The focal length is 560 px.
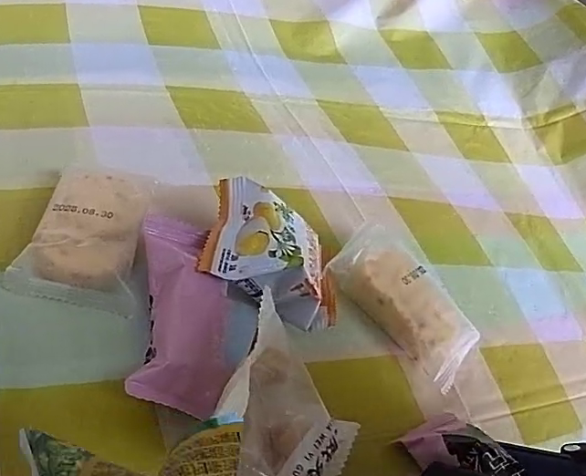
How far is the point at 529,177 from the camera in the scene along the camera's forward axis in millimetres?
454

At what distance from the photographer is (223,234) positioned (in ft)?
0.73

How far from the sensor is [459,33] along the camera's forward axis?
0.54 m

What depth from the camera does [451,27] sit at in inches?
21.34

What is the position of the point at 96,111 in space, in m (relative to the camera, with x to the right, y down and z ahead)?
(-0.110, -0.079, 0.315)

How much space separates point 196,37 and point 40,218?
0.786 feet

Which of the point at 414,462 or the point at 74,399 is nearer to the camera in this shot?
the point at 74,399

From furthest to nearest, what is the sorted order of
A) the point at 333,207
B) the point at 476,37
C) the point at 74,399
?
the point at 476,37
the point at 333,207
the point at 74,399

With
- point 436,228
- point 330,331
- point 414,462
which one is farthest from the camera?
point 436,228

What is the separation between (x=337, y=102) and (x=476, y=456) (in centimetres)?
29.3

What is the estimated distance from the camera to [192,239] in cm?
22.2

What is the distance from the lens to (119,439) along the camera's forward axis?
0.17 m

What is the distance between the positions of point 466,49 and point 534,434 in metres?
0.40

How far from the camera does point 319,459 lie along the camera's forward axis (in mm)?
165

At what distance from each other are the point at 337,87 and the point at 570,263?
219mm

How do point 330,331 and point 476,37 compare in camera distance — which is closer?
point 330,331

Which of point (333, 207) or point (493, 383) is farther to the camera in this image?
point (333, 207)

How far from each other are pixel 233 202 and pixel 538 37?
47.3 centimetres

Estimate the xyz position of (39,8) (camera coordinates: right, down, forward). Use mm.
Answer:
(-176, -187, 379)

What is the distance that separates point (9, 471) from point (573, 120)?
535 millimetres

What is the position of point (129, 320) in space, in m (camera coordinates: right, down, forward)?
(-0.063, 0.031, 0.209)

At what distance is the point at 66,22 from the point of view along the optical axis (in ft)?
1.24

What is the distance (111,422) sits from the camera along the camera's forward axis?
0.17 m
